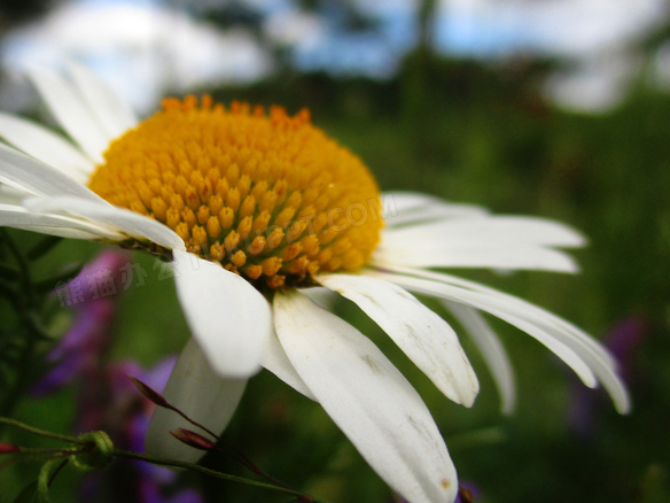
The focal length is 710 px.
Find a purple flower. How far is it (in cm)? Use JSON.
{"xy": [86, 320], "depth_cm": 7.0}
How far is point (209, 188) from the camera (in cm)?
5.6
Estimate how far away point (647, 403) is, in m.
0.099
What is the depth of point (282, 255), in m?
0.055
